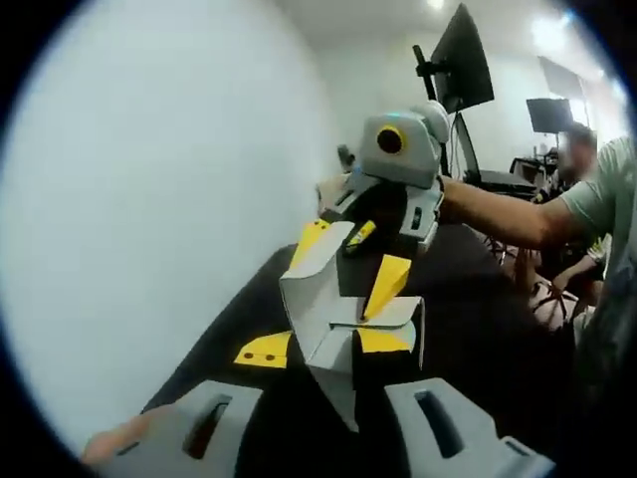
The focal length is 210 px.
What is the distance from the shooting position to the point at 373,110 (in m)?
1.959

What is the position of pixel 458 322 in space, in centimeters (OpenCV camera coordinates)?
(22.7, 14.0, 27.8)

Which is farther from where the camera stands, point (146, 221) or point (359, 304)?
point (146, 221)

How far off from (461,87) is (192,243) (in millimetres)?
960

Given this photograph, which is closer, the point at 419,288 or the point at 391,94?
the point at 419,288

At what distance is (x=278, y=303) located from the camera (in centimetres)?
46.5

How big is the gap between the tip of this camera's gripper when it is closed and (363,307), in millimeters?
31

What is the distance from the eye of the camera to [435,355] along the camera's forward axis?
239 millimetres

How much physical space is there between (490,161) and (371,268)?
2438mm

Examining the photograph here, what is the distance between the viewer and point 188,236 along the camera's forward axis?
0.420 m

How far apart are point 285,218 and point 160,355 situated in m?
0.702

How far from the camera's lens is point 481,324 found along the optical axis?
0.824 ft

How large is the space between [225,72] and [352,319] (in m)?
0.847

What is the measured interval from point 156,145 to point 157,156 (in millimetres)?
28

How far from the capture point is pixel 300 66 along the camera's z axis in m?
1.243

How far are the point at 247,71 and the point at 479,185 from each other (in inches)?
39.90

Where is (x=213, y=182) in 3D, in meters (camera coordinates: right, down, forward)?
(-0.301, -0.154, 0.508)

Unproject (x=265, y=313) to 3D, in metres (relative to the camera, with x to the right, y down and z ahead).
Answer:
(-0.129, 0.167, 0.438)

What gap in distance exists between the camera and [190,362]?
0.313 meters

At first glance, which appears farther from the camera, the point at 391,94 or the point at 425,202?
the point at 391,94

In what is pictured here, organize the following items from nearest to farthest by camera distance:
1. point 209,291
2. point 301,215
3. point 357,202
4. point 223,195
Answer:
point 357,202
point 209,291
point 223,195
point 301,215

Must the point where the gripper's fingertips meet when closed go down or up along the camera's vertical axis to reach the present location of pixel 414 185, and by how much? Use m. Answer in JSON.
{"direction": "up", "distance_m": 0.100}

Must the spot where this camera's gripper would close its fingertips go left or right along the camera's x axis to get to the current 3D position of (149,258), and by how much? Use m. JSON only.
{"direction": "left", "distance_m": 0.341}

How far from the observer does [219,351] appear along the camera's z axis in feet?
1.124

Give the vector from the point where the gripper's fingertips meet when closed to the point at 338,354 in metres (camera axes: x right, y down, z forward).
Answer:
(0.012, 0.017, -0.015)

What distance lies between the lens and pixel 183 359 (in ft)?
1.055

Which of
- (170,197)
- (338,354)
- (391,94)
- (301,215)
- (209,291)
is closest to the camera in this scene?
(338,354)
